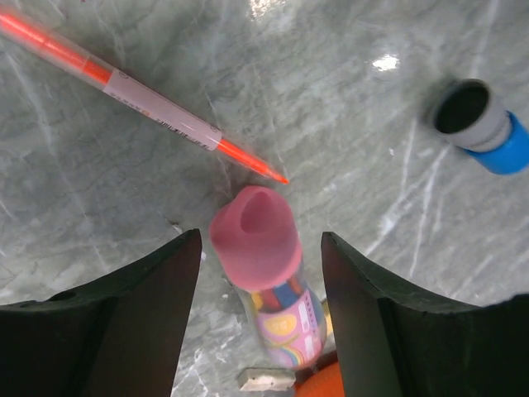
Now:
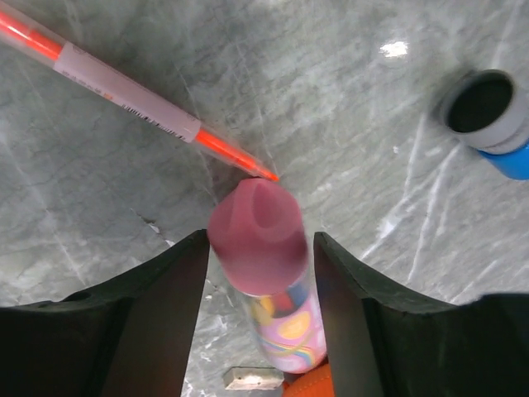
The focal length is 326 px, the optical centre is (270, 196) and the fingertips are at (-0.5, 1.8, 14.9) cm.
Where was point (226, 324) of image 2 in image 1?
[241, 323]
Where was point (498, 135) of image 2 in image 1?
[479, 134]
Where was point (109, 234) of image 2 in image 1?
[138, 236]
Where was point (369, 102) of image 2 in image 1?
[366, 111]
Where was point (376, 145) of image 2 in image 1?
[374, 149]
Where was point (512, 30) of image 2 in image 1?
[486, 45]
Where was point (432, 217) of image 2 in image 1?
[429, 214]
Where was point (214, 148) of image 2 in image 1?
[232, 155]
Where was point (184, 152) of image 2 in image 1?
[206, 159]
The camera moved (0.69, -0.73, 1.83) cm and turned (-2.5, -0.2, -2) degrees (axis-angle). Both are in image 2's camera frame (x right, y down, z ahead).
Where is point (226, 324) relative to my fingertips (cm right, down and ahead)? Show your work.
Same point in image 1: (241, 323)
Lens distortion: small
Corrected for the turn = (241, 323) rotated by (2.5, 0.2, 2) degrees = (238, 306)
Shift in y = 306 - 324 = -18 px
Pixels from centre = 306 - 196 = 110 px
Depth = (focal length × move down - pixels from centre × move ahead) / shift = (326 × (-0.73) - 110 × 1.83) / (-18) = (-237.98 - 201.3) / (-18) = -439.28 / (-18) = 24.4 cm
Right of the camera = (x - centre x) × depth / focal length = (226 - 270) × 24.4 / 326 = -3.3 cm
Down from the camera = (y - centre y) × depth / focal length = (324 - 196) × 24.4 / 326 = 9.6 cm
From the fingertips = (right, down, depth) - fingertips = (-3.3, 9.6, 24.4) - (-0.5, 1.8, 14.9) = (-2.8, 7.8, 9.5) cm
Would closing now pinch that exact spot? no
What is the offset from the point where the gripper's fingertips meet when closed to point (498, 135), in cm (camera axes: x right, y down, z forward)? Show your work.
Same point in image 1: (479, 134)
Lens distortion: small
Corrected for the turn = (479, 134) rotated by (2.5, 0.2, 2) degrees = (485, 126)
Shift in x = 485 - 498 = -13 px
Pixels from centre = 485 - 270 = 215 px
Depth = (focal length × move right - pixels from centre × move ahead) / shift = (326 × 0.69 - 215 × 1.83) / (-13) = (224.94 - 393.45) / (-13) = -168.51 / (-13) = 13.0 cm
Right of the camera = (x - centre x) × depth / focal length = (498 - 270) × 13.0 / 326 = 9.1 cm
Down from the camera = (y - centre y) × depth / focal length = (135 - 196) × 13.0 / 326 = -2.4 cm
From the fingertips = (right, down, depth) - fingertips = (9.1, -2.4, 13.0) - (-0.5, 1.8, 14.9) = (9.6, -4.2, -1.9) cm
Would closing now pinch that exact spot? no
